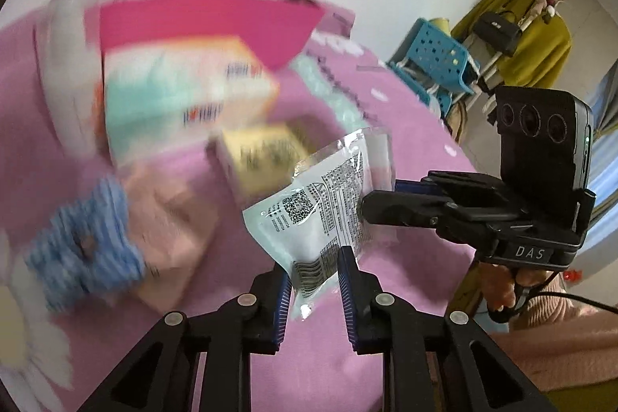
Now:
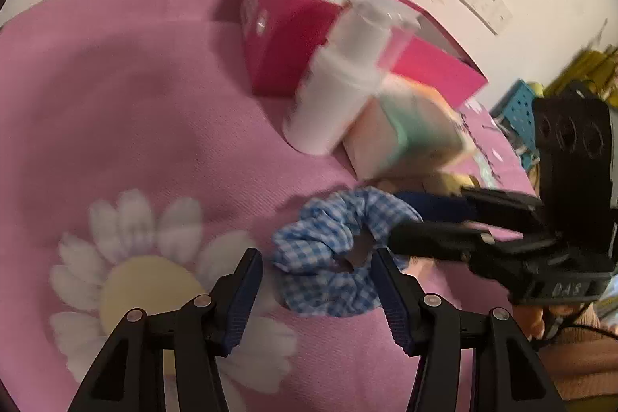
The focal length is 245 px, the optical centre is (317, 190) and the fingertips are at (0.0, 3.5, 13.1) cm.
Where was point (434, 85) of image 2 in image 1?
[242, 34]
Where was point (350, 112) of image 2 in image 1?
[78, 111]
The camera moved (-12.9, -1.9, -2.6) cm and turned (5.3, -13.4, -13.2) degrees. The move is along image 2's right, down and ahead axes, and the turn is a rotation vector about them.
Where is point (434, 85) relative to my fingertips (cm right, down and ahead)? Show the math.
Match in image 1: (242, 34)
Lens distortion: too large to triangulate
Depth by eye ~ 23.4 cm
Right of the camera ~ 13.2 cm
Down from the camera ~ -11.8 cm
From the fingertips = (right, down, depth) - fingertips = (13.2, -11.8, 23.4) - (0.0, 3.5, 13.1) = (13.2, -15.3, 10.3) cm
Would closing now pinch that exact spot? no
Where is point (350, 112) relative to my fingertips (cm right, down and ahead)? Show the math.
Match in image 1: (78, 111)
Lens distortion: too large to triangulate
Depth by eye ~ 14.6 cm
Right of the camera ~ 2.1 cm
Down from the camera ~ -4.8 cm
From the fingertips = (right, down, depth) - fingertips = (2.1, -4.8, 14.6) - (0.0, 3.5, 13.1) = (2.1, -8.3, 1.5) cm
Would closing now pinch that exact spot? no
